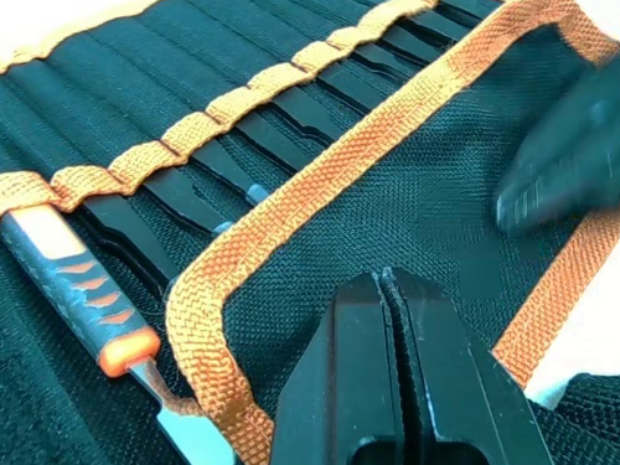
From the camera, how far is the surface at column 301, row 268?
~10.1 centimetres
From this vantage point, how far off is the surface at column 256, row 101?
~13.8 centimetres
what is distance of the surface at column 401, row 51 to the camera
~15.8 centimetres
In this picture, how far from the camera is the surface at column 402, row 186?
~11.7 centimetres
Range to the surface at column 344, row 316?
~7.6 centimetres
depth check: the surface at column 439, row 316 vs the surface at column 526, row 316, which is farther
The surface at column 526, row 316
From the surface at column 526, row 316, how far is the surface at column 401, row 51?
~9.7 centimetres
